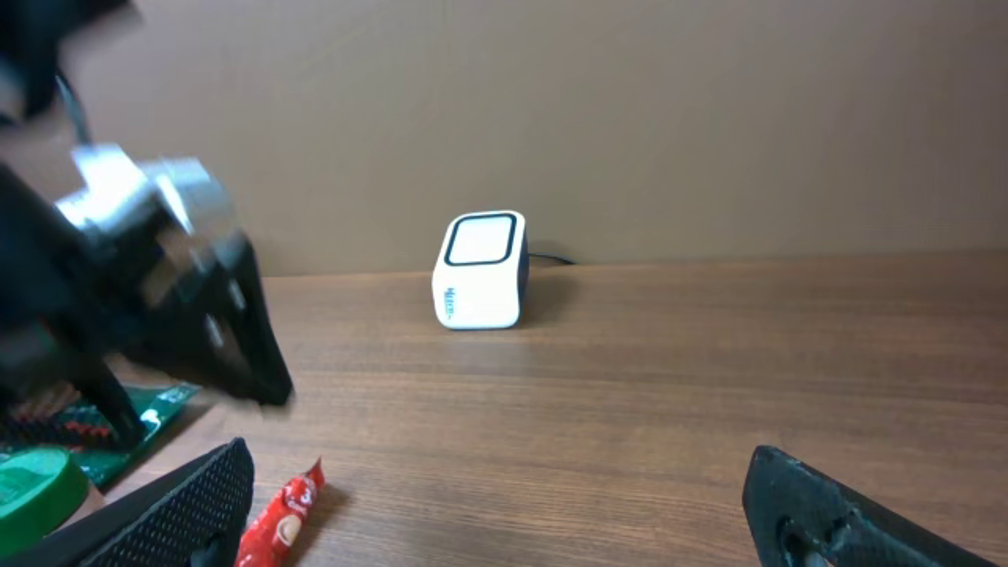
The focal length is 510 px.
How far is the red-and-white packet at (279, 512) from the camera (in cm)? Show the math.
Actual size ≈ 2.4 cm
Edges: (267, 506), (301, 525)
Size in pixels = √((301 − 267)² + (525 − 506)²) = 39 px
Distance from the camera = focal length × actual size / size in pixels = 510 × 2.4 / 39 = 31.4 cm
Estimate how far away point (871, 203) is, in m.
0.533
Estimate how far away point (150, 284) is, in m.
0.187
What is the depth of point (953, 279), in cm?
48.2
